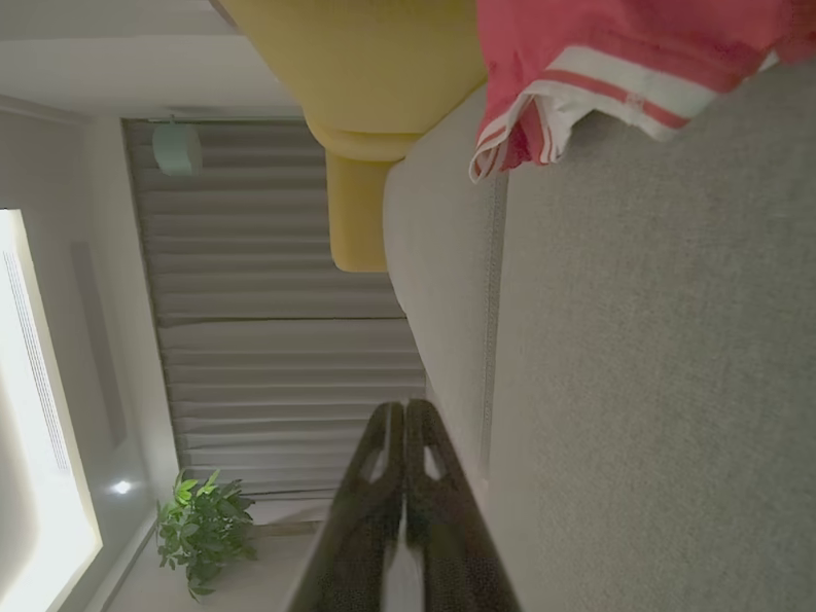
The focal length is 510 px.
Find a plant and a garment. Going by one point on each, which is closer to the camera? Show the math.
Plant: pixel (205, 522), depth: about 349.4 cm
Garment: pixel (626, 40), depth: about 13.9 cm
Comparison: 13.9 < 349.4
Closer to the camera: garment
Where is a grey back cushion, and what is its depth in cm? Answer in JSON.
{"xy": [442, 208], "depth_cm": 77.8}
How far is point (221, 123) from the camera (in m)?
3.413
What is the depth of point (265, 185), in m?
3.567
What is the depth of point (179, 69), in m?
2.052
